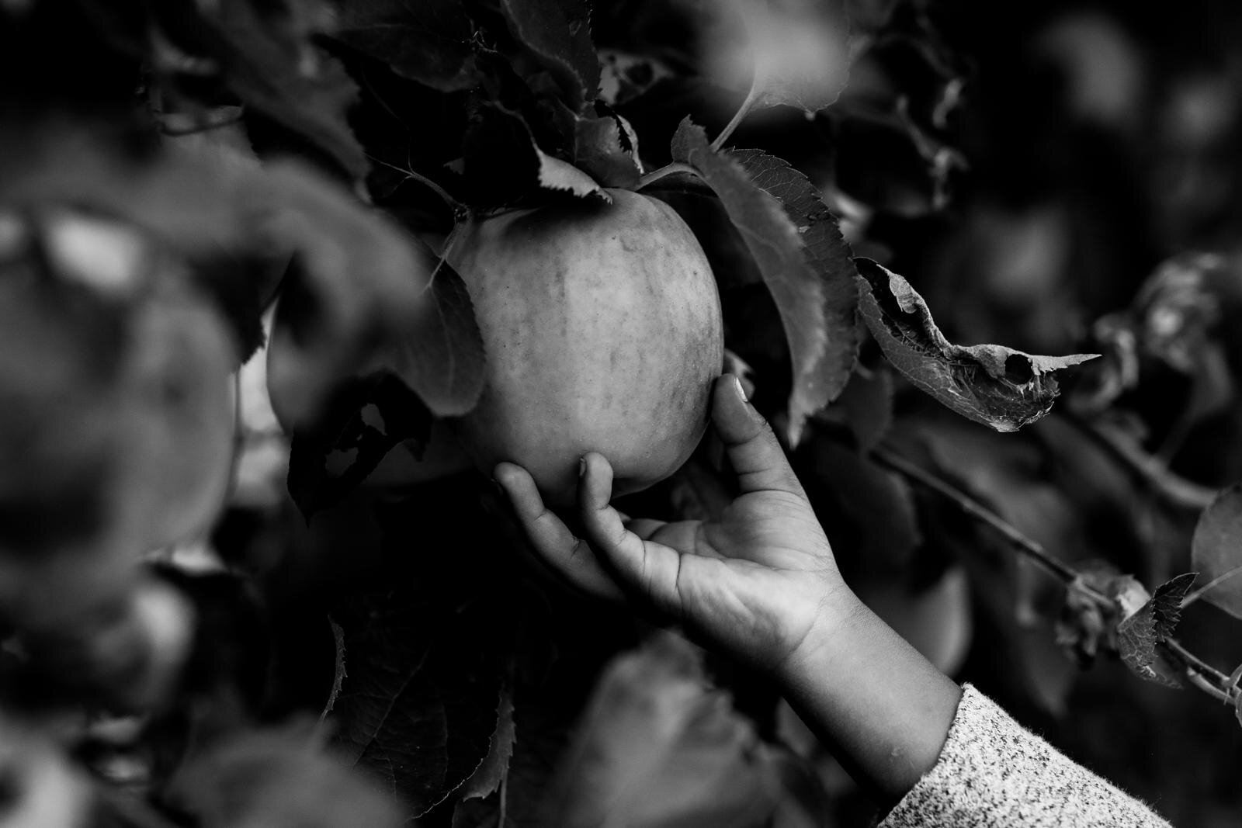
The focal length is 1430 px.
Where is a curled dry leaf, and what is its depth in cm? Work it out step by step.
Pixel: (952, 365)
Edges: (860, 298), (1046, 412)
Apparent size = √((1046 - 860)² + (412 - 298)²) = 218 px
Physical size ≈ 5.7 cm
Depth = focal length × physical size / apparent size = 1430 × 5.7 / 218 = 37.4 cm
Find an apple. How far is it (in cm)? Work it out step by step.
Pixel: (589, 339)
Edges: (571, 503), (584, 202)
Apparent size = √((584 - 571)² + (503 - 202)²) = 301 px
Physical size ≈ 7.7 cm
Depth = focal length × physical size / apparent size = 1430 × 7.7 / 301 = 36.6 cm
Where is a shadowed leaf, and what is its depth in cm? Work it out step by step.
Pixel: (786, 263)
Edges: (687, 119), (838, 390)
Apparent size = √((838 - 687)² + (390 - 119)²) = 310 px
Physical size ≈ 7.3 cm
Depth = focal length × physical size / apparent size = 1430 × 7.3 / 310 = 33.7 cm
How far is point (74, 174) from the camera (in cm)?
25.3
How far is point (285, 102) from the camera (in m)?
0.275
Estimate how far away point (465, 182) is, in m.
0.375
